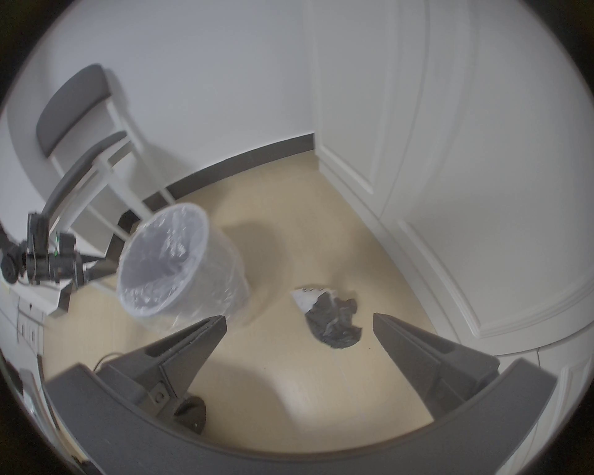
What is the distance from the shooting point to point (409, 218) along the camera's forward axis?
11.60 inches

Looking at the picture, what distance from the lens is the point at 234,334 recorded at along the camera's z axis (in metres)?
0.36

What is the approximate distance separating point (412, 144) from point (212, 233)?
0.37 metres

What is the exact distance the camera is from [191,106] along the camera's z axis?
44.2 cm

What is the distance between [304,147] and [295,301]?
76.0cm

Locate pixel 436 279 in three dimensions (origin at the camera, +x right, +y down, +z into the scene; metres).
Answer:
(0.286, 0.083, 0.258)

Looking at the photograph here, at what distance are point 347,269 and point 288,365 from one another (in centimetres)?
28.8

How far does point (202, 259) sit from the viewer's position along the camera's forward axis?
0.684 feet

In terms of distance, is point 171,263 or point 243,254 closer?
point 171,263

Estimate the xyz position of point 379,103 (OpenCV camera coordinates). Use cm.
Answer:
(15.6, -25.7, 22.6)

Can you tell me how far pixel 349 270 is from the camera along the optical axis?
427 mm

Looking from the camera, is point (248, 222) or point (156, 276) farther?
point (248, 222)

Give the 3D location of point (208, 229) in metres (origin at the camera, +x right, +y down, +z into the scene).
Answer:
(-0.143, -0.015, 0.238)

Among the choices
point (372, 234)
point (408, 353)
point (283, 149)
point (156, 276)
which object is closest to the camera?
point (408, 353)

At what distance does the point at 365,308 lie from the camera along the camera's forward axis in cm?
36.5

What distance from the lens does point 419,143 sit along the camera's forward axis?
0.20 m

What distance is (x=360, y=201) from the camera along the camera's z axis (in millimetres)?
475

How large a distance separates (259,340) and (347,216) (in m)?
0.46

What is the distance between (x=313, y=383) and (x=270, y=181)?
72.6 cm

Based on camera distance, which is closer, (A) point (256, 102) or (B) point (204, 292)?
(B) point (204, 292)

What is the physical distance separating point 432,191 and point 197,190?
3.023 feet

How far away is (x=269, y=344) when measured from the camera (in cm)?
34.0

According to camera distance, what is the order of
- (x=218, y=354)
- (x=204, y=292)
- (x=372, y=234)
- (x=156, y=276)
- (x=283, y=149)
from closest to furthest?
1. (x=204, y=292)
2. (x=156, y=276)
3. (x=218, y=354)
4. (x=372, y=234)
5. (x=283, y=149)
